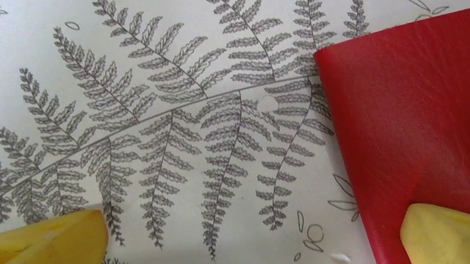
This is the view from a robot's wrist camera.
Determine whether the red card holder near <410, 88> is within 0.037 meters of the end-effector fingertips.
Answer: No
